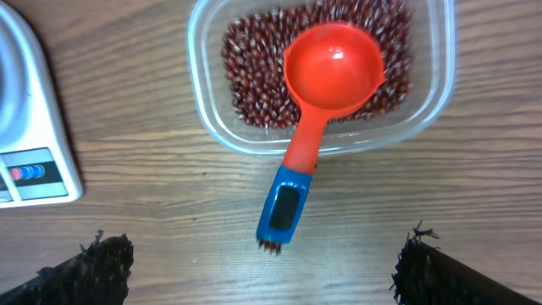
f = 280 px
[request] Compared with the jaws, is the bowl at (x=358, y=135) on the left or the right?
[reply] Pretty sure it's right.
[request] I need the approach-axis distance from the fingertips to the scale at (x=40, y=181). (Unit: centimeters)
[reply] I'd say 17.7 centimeters.
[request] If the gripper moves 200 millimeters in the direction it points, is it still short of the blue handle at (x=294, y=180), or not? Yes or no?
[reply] No
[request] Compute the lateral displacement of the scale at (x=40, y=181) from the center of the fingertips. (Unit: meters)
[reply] About 0.245 meters left, I think.
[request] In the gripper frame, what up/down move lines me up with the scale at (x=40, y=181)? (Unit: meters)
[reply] Shift 0.079 meters down.
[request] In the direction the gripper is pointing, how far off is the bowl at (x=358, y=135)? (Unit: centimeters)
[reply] About 9.5 centimeters along the axis.
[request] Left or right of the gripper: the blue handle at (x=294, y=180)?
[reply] I'm going with right.
